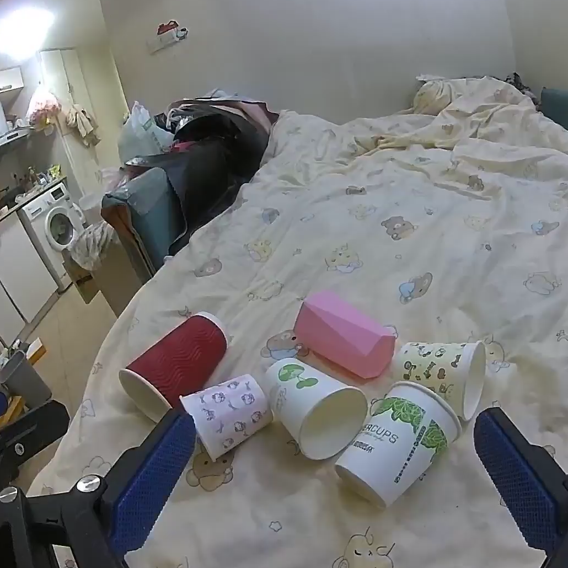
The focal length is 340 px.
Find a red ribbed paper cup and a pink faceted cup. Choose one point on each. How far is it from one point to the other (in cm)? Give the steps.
Red ribbed paper cup: pixel (177, 364), depth ≈ 32.1 cm
Pink faceted cup: pixel (344, 339), depth ≈ 32.2 cm
Difference across the image ≈ 17.3 cm
Depth difference = 32.2 − 32.1 = 0.1 cm
Total distance = √(difference across the image² + depth difference²) = √(17.3² + 0.1²) = 17.3 cm
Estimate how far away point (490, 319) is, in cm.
35.6
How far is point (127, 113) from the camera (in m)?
2.590
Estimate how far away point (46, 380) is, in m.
1.226
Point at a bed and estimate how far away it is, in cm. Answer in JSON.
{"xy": [540, 235], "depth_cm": 44.6}
